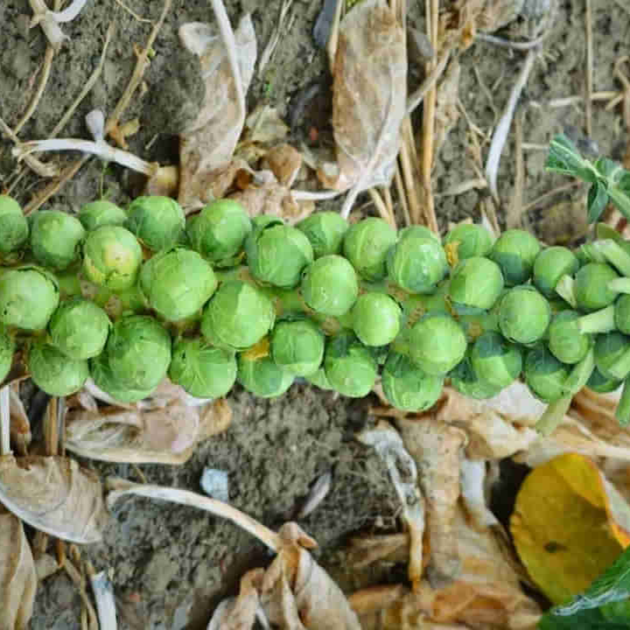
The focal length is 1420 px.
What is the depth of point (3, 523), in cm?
71.4
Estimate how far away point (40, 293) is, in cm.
57.9
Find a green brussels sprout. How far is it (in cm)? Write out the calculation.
Pixel: (178, 283)
Edges: (138, 283), (218, 283)
Size in the image = 218 - 138 = 80 px
True size ≈ 3.2 cm
Depth = focal length · true size / size in the image = 1420 · 3.2 / 80 = 56.8 cm
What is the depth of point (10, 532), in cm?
71.4
